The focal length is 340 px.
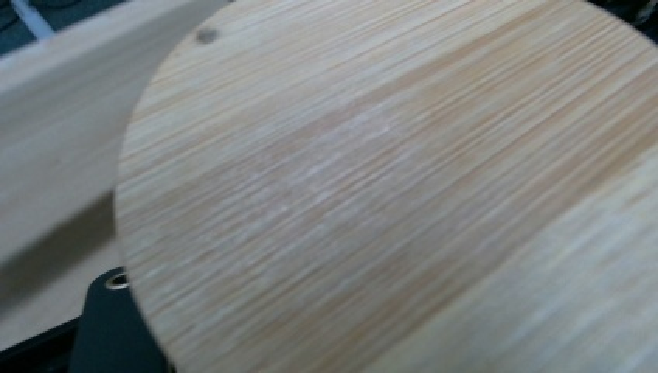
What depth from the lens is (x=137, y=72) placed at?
1.294 ft

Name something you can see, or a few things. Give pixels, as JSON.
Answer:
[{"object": "disc", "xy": [404, 202]}]

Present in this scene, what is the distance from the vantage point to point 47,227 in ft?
0.973

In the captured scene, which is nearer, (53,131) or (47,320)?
(47,320)

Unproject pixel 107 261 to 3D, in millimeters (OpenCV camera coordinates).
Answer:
(-187, 63, 282)

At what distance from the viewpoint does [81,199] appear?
311 mm

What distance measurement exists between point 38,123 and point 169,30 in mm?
188

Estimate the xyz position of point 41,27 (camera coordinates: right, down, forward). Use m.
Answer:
(-1.005, -0.556, 1.168)

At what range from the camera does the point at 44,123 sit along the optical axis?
35.5 cm

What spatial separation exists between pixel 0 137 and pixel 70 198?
0.391ft

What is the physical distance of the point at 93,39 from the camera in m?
0.424

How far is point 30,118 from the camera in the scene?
0.358 meters

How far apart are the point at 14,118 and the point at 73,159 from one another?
9.6cm

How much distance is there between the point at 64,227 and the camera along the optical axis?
297 millimetres

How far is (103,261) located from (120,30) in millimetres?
317

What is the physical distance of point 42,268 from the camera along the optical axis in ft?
0.914
